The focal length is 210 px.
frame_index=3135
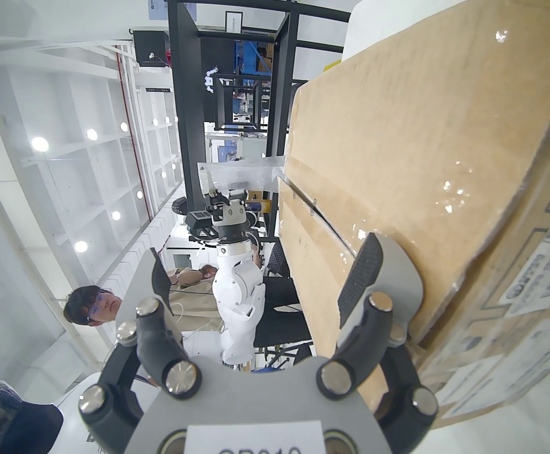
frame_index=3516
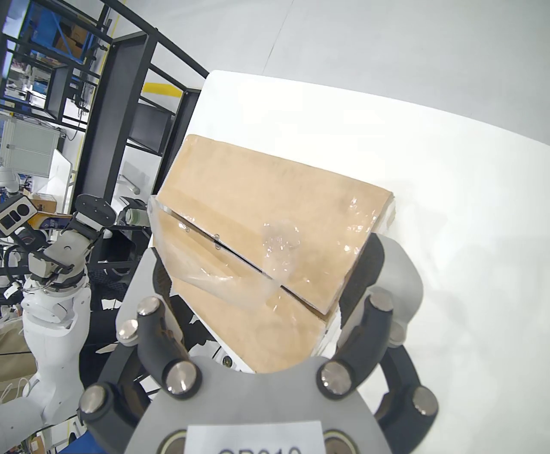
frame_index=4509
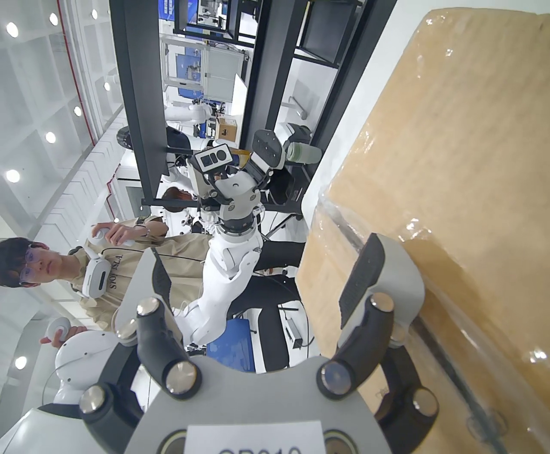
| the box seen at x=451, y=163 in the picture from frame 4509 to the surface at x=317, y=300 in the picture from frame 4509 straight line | 0.147 metres |
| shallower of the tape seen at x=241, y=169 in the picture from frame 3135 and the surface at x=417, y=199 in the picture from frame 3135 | the surface at x=417, y=199 in the picture from frame 3135 |
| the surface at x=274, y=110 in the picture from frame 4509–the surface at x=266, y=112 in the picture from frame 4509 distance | 0.036 metres |
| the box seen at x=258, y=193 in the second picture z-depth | 0.241 metres |
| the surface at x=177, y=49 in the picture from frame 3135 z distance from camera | 0.568 metres |
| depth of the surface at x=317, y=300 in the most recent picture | 0.192 metres |
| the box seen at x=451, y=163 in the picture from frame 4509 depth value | 0.084 metres |
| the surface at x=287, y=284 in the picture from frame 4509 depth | 0.925 metres |
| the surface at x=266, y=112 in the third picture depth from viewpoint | 0.543 metres |
